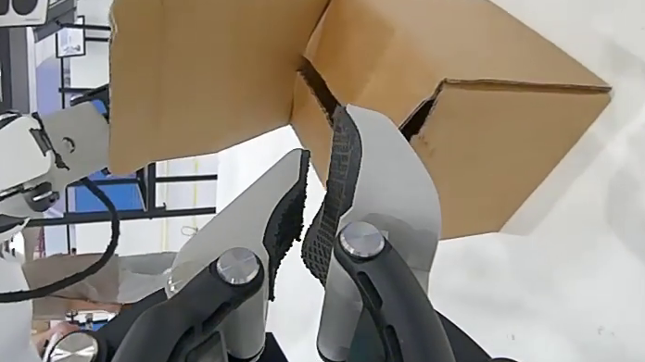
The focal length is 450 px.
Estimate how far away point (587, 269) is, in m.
0.172
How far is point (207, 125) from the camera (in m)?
0.211
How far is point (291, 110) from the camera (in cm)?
23.4
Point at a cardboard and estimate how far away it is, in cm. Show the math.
Location: (209, 63)
Edge pixels: (111, 46), (576, 140)
Size in the image = sqrt((576 - 111)**2 + (140 - 46)**2) = 474 px
True size ~ 18.3 cm
Distance = focal length * true size / size in the image = 450 * 18.3 / 474 = 17.4 cm
